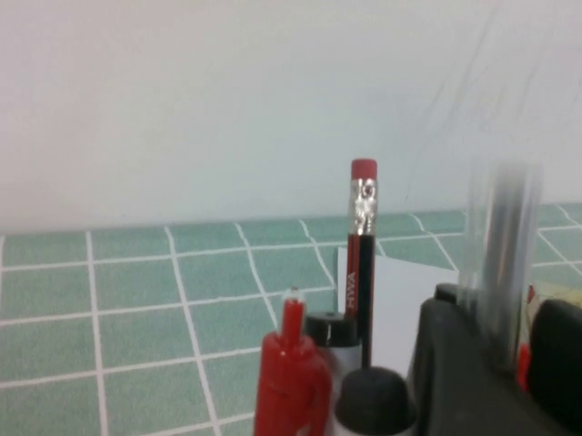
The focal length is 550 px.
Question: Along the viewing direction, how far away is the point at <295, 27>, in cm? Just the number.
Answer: 35

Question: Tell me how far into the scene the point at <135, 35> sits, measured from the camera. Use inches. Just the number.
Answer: 13

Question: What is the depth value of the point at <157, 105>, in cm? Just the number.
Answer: 36

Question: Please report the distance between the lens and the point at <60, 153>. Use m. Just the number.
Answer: 0.36

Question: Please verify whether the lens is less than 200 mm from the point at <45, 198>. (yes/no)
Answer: no

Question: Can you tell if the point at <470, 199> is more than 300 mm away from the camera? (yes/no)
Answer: yes

